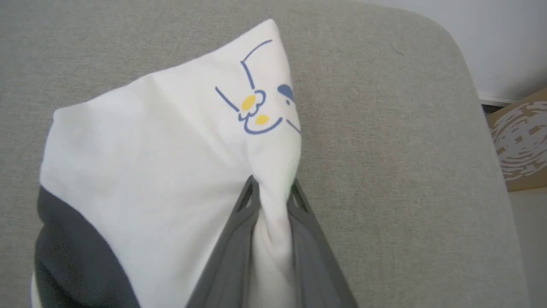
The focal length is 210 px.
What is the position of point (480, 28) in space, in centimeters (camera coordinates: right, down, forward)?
(41.8, -24.9, 39.6)

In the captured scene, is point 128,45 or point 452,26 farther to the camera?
point 452,26

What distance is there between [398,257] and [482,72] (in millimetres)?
637

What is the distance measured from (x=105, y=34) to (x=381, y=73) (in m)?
0.28

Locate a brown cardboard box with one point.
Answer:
[519,141]

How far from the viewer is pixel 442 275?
164 millimetres

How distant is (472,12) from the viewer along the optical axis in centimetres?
36.6

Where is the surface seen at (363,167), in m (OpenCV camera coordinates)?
(0.079, 0.012, 0.180)

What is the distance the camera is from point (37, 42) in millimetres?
188

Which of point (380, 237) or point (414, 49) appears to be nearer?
point (380, 237)

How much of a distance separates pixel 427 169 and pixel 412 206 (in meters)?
0.04

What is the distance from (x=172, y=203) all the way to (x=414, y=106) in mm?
238

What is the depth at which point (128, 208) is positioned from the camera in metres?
0.14

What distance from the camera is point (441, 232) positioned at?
17.4 centimetres

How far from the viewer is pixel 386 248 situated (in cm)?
16.2

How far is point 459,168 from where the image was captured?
0.20m

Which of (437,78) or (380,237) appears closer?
(380,237)

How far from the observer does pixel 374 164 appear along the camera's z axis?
0.18 meters
